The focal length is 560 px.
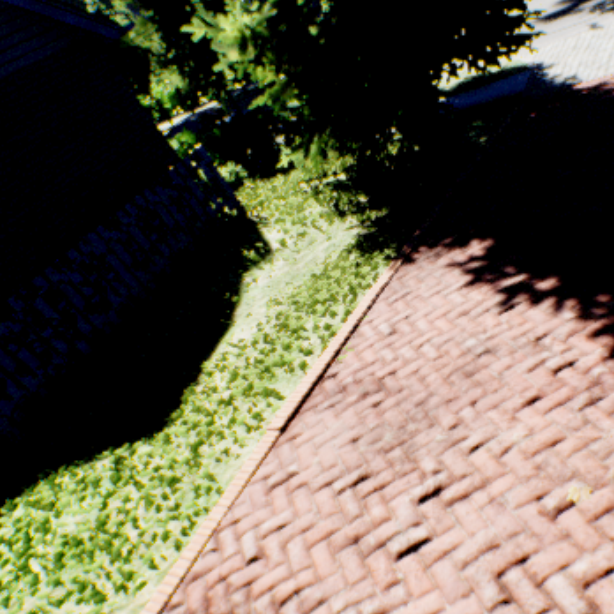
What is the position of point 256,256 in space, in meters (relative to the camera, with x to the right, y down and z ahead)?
(-0.72, -0.80, 9.50)

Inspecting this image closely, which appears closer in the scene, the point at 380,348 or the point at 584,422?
the point at 584,422

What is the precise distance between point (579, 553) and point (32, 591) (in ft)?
15.5

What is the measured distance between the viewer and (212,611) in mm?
4239

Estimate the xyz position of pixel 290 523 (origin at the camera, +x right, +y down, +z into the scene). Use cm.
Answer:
(-9, 171, 452)

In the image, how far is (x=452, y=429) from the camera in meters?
4.43

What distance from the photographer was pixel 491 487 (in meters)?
3.76

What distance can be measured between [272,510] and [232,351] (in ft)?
10.9

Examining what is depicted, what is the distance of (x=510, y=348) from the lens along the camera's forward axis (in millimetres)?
4891

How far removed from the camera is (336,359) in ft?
20.6

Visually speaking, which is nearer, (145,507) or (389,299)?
(145,507)

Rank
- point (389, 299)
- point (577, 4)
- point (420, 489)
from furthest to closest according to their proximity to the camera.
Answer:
1. point (577, 4)
2. point (389, 299)
3. point (420, 489)

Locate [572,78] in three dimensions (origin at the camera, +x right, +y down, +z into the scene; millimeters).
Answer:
(5800, -4955, 11497)

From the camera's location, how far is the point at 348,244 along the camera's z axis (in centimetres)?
920

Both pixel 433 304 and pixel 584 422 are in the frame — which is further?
pixel 433 304

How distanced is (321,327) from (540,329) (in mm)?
3021

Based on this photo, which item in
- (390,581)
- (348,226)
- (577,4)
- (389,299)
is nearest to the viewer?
(390,581)

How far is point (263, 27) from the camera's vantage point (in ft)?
30.5

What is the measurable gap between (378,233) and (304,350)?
9.90 feet

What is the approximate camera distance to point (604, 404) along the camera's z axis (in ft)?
12.5

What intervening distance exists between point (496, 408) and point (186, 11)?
19.0m

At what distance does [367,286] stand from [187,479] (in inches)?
125

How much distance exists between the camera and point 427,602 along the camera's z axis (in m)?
3.34
